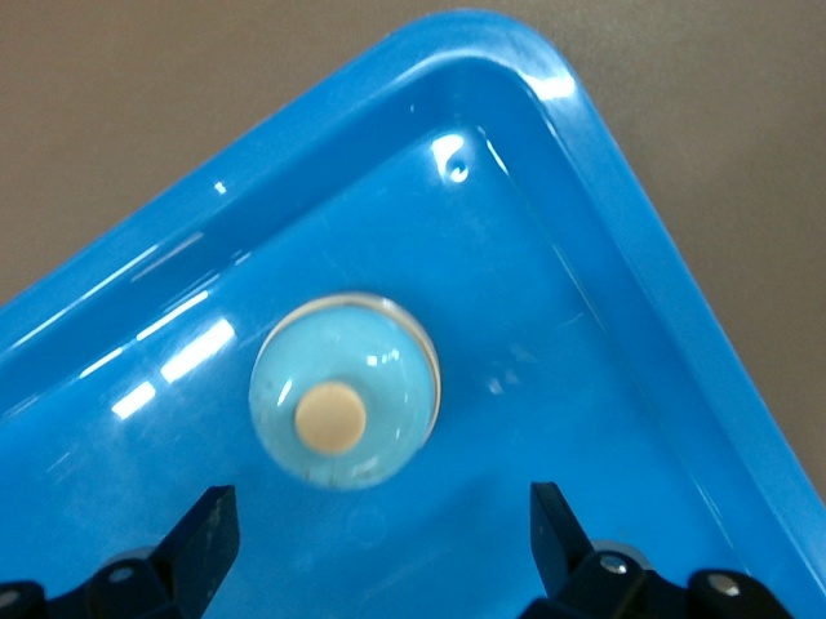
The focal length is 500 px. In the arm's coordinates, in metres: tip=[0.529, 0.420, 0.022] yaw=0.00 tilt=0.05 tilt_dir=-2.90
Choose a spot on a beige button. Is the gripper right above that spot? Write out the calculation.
Beige button: at (331, 415)
Going straight down, the gripper lands at: (390, 460)
Offset right in the image ≈ -0.012 m
Offset up in the image ≈ 0.033 m
Image right, in the arm's axes = (cos(yaw), sin(yaw)) = (cos(0.00), sin(0.00)) = (1.000, 0.000)
Image up, in the arm's axes = (-sin(yaw), cos(yaw)) = (0.000, 1.000)
Move = offset right × image right + offset up × image up = -0.012 × (1.000, 0.000) + 0.033 × (0.000, 1.000) = (-0.012, 0.033) m
Target = tip + move = (0.529, 0.420) + (-0.012, 0.033) = (0.517, 0.453) m
Length of the move = √((-0.012)² + 0.033²) = 0.035 m
Lined up (within 0.02 m)? 0.035 ≥ 0.02, so no
